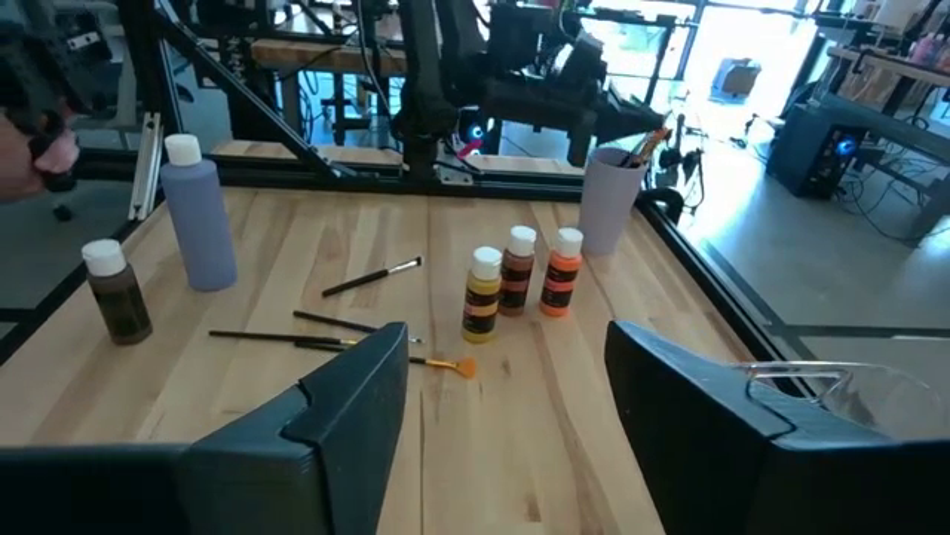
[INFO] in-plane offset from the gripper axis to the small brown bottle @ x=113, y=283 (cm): left by 32.2, then down by 10.6
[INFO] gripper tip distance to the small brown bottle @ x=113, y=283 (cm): 44.2
